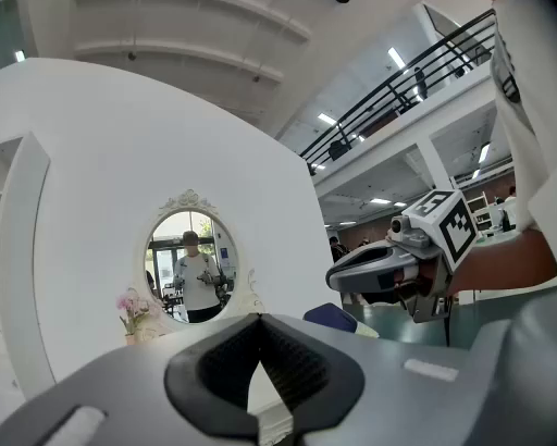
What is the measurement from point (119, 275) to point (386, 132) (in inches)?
144.29

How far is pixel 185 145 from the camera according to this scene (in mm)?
834

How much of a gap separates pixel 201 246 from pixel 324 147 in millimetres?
4264

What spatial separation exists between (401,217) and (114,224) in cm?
95.0

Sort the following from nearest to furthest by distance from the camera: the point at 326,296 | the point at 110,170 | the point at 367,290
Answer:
the point at 367,290 → the point at 110,170 → the point at 326,296

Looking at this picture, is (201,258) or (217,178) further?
(217,178)

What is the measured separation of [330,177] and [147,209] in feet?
12.139

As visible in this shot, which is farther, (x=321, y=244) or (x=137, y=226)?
(x=321, y=244)

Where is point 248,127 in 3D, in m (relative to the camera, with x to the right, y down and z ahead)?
(-0.218, -0.757, 1.198)

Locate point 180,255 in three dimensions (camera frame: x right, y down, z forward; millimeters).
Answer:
(-472, 151, 692)

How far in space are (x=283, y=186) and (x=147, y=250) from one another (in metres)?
0.948

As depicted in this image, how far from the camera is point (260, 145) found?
1.200 metres

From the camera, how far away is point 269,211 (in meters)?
1.042

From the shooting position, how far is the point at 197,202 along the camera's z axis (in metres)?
0.768

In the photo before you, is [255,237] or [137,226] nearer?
[137,226]

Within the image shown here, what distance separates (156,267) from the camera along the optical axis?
60.2 cm

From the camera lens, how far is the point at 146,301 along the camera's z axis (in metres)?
0.465

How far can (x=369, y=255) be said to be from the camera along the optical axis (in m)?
0.220

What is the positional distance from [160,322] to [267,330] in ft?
2.442

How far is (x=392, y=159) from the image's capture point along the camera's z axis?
8.630 ft

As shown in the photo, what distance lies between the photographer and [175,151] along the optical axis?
787mm

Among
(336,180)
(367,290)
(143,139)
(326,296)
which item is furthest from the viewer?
(336,180)

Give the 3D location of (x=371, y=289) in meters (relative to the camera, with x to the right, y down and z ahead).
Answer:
(0.107, 0.073, 0.167)
